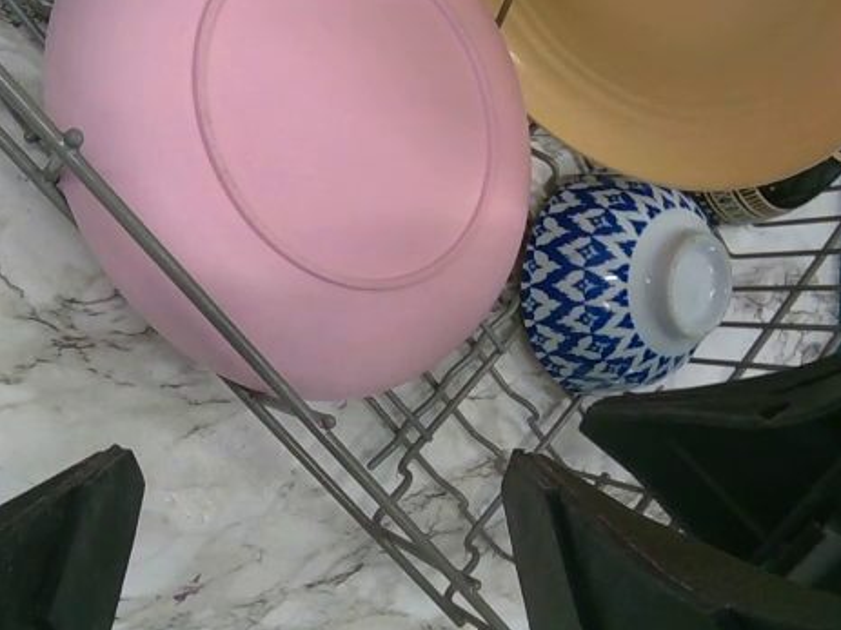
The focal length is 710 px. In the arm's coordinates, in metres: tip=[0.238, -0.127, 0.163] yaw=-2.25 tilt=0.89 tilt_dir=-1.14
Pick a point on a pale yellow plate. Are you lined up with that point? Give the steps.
Pale yellow plate: at (692, 60)
Going straight down, the gripper lands at: (150, 392)
Gap right in the picture: about 0.182 m
Gap up in the picture: about 0.126 m
Picture right, in the arm's axes = (cos(yaw), sin(yaw)) = (cos(-2.25), sin(-2.25)) = (-0.628, -0.778)
Picture up, in the arm's axes = (-sin(yaw), cos(yaw)) = (0.778, -0.628)
Move = gap right * picture right + gap up * picture up = 0.182 * (-0.628, -0.778) + 0.126 * (0.778, -0.628) = (-0.016, -0.221) m
Target = tip + move = (0.238, -0.127) + (-0.016, -0.221) = (0.222, -0.348) m
Distance to move = sqrt((-0.016)^2 + (-0.221)^2) = 0.222 m
Lined up (within 0.02 m)? 0.222 >= 0.02, so no
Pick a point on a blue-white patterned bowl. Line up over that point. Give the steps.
Blue-white patterned bowl: at (627, 265)
Going straight down, the gripper lands at: (150, 392)
Gap right in the picture: about 0.200 m
Gap up in the picture: about 0.052 m
Picture right, in the arm's axes = (cos(yaw), sin(yaw)) = (cos(-2.25), sin(-2.25)) = (-0.628, -0.778)
Picture up, in the arm's axes = (-sin(yaw), cos(yaw)) = (0.778, -0.628)
Move = gap right * picture right + gap up * picture up = 0.200 * (-0.628, -0.778) + 0.052 * (0.778, -0.628) = (-0.085, -0.188) m
Target = tip + move = (0.238, -0.127) + (-0.085, -0.188) = (0.153, -0.315) m
Distance to move = sqrt((-0.085)^2 + (-0.188)^2) = 0.206 m
Lined up to begin with (within 0.02 m)? 0.206 >= 0.02, so no
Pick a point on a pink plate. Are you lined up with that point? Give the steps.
Pink plate: at (296, 102)
Going straight down, the gripper lands at: (150, 392)
Gap right in the picture: about 0.036 m
Gap up in the picture: about 0.101 m
Picture right, in the arm's axes = (cos(yaw), sin(yaw)) = (cos(-2.25), sin(-2.25)) = (-0.628, -0.778)
Picture up, in the arm's axes = (-sin(yaw), cos(yaw)) = (0.778, -0.628)
Move = gap right * picture right + gap up * picture up = 0.036 * (-0.628, -0.778) + 0.101 * (0.778, -0.628) = (0.056, -0.091) m
Target = tip + move = (0.238, -0.127) + (0.056, -0.091) = (0.294, -0.218) m
Distance to move = sqrt(0.056^2 + (-0.091)^2) = 0.107 m
Lined up (within 0.02 m)? 0.107 >= 0.02, so no
